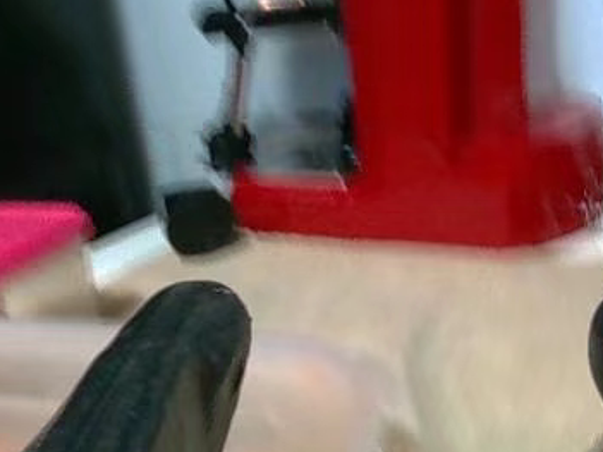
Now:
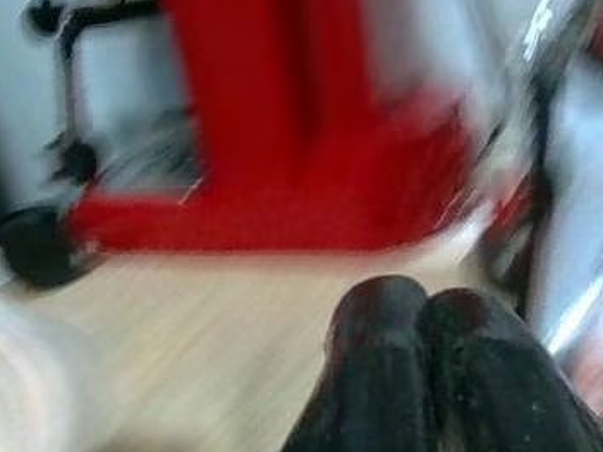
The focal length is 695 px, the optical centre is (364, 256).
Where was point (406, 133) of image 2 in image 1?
[552, 140]
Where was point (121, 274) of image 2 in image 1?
[271, 252]
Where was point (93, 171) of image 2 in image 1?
[248, 157]
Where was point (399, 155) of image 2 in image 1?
[547, 160]
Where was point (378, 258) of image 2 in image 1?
[522, 252]
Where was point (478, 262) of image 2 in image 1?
out of view
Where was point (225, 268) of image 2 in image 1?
[372, 254]
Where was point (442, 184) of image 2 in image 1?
[583, 192]
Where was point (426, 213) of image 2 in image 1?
[567, 218]
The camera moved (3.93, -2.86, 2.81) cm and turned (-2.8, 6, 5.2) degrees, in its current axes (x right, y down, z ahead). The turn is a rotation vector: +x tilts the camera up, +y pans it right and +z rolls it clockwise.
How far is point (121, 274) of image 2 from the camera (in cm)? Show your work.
Same point in image 1: (271, 252)
Lens distortion: small
With the camera's turn undone = (271, 252) rotated by (2.8, -6, -5.2) degrees = (194, 230)
Parallax in x = 194 − 121 = 73 px
Pixels from centre = 194 − 364 = -170 px
Depth = (focal length × move right − pixels from centre × move ahead) / parallax = (695 × 3.93 − (-170) × 2.81) / 73 = (2731.35 − (-477.7)) / 73 = 3209.05 / 73 = 44.0 cm
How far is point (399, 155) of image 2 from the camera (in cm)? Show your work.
Same point in image 1: (547, 160)
Lens distortion: small
With the camera's turn undone = (547, 160) rotated by (2.8, -6, -5.2) degrees = (462, 115)
Parallax in x = 462 − 399 = 63 px
Pixels from centre = 462 − 364 = 98 px
Depth = (focal length × move right − pixels from centre × move ahead) / parallax = (695 × 3.93 − 98 × 2.81) / 63 = (2731.35 − 275.38) / 63 = 2455.97 / 63 = 39.0 cm
